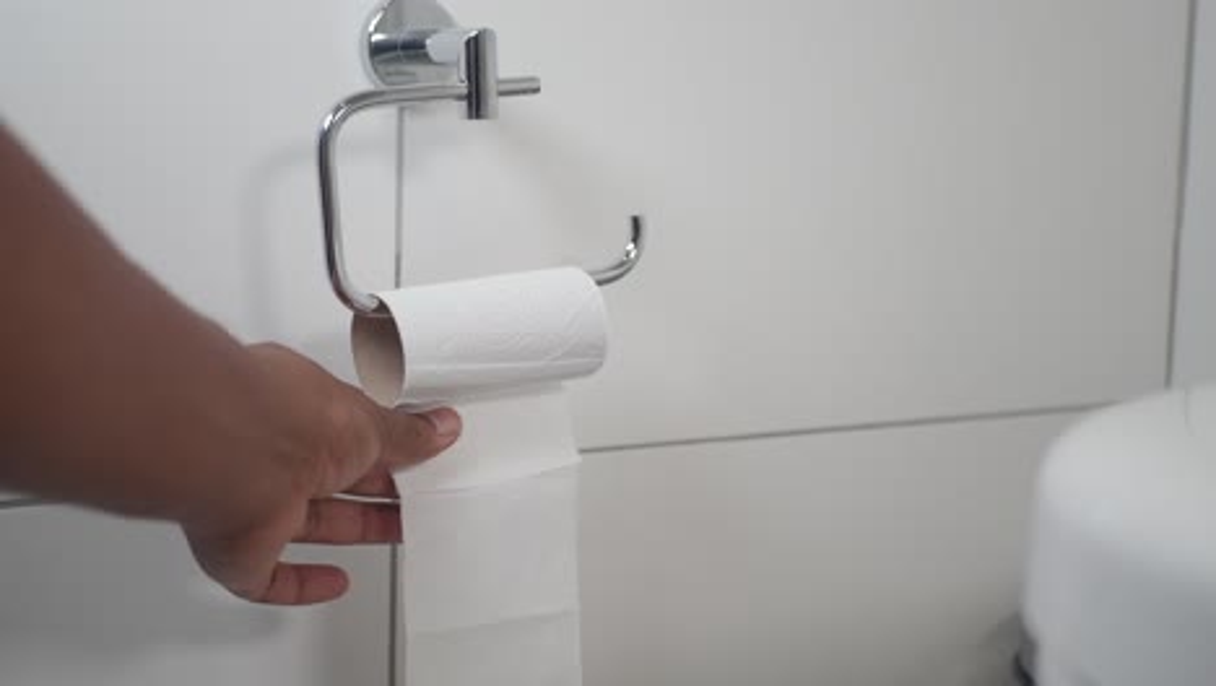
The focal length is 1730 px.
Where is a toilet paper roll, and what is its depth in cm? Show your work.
Location: (481, 336)
Opposite edges: (354, 357), (604, 315)
Apparent size = √((604 − 354)² + (357 − 315)²) = 254 px
Real size ≈ 9.6 cm
Distance = focal length × real size ÷ apparent size = 1730 × 9.6 ÷ 254 = 65.4 cm
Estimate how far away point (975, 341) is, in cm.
85.1
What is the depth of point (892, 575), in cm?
85.8
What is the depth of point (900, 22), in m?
0.804
